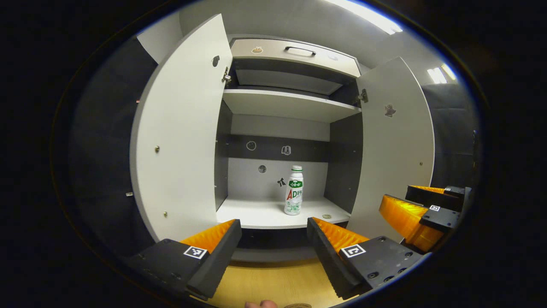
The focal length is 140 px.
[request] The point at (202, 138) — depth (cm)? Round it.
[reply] Roughly 26 centimeters from the viewpoint.
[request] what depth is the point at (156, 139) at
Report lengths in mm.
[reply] Roughly 117 millimeters.
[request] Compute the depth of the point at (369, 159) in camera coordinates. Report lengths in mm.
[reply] Roughly 359 millimeters.
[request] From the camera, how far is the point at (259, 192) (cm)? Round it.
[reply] Roughly 64 centimeters from the viewpoint.
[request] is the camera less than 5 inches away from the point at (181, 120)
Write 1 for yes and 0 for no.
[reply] 0
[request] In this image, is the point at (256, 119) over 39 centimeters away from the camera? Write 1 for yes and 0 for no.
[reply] 1
